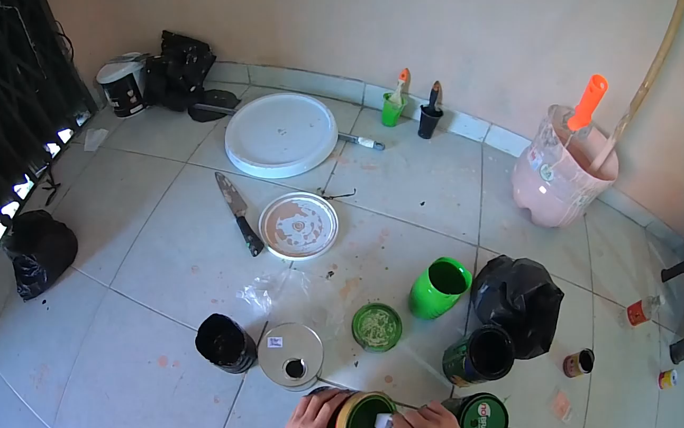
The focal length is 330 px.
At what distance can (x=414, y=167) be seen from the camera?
0.865 meters

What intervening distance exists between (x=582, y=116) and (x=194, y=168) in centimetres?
90.5

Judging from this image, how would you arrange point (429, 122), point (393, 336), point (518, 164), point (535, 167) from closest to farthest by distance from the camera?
point (393, 336), point (535, 167), point (518, 164), point (429, 122)

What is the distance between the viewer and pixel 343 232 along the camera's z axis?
0.737m

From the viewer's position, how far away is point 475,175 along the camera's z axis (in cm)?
87.1

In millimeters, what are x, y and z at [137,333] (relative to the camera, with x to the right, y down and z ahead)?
(-433, 237, 553)

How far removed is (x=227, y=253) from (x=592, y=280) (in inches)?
38.31

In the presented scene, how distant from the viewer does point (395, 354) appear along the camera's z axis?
1.943ft

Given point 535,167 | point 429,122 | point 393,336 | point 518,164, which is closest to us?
point 393,336

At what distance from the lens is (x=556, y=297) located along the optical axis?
532 mm

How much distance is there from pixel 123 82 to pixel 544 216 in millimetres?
1365

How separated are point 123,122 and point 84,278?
2.007 ft

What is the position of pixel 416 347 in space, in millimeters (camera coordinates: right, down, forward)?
(154, 263, 604)

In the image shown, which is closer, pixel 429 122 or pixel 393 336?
pixel 393 336

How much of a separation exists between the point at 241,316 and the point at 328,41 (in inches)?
31.68

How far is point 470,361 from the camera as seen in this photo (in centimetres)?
48.0

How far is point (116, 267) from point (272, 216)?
405 mm

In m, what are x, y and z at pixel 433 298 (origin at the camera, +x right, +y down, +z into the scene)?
(0.163, 0.144, 0.543)

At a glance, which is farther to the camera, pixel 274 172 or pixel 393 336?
pixel 274 172

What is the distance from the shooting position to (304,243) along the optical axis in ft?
2.327

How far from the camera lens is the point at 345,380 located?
550mm

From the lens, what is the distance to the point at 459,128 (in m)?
0.946

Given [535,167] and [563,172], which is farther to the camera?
[535,167]
